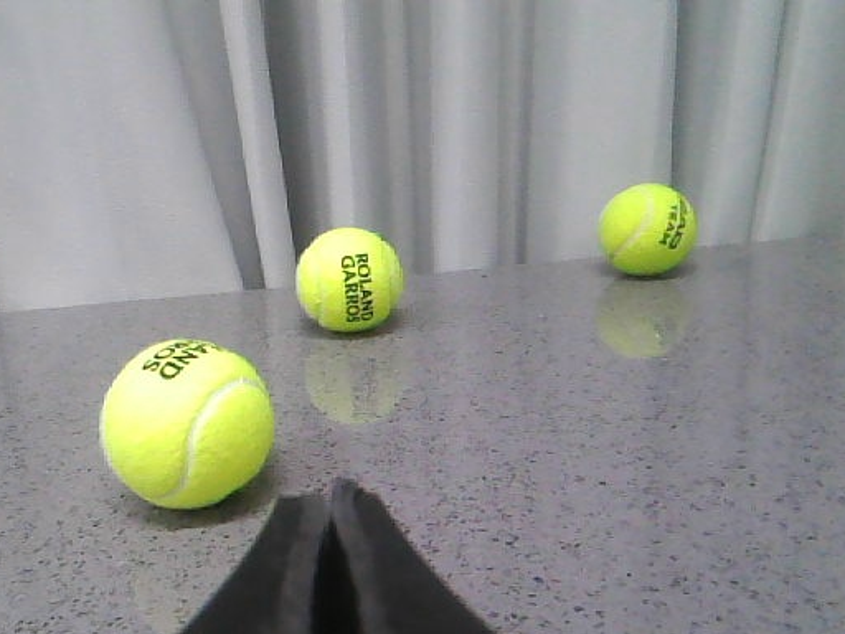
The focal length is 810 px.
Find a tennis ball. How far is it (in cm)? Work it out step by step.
Pixel: (185, 413)
Edges: (126, 484), (248, 361)
Size in the image = sqrt((248 - 126)**2 + (484 - 361)**2) = 173 px
True size ~ 6.7 cm
Depth = focal length * true size / size in the image = 810 * 6.7 / 173 = 31.4 cm
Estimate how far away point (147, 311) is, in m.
0.627
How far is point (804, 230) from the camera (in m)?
0.673
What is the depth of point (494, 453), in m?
0.358
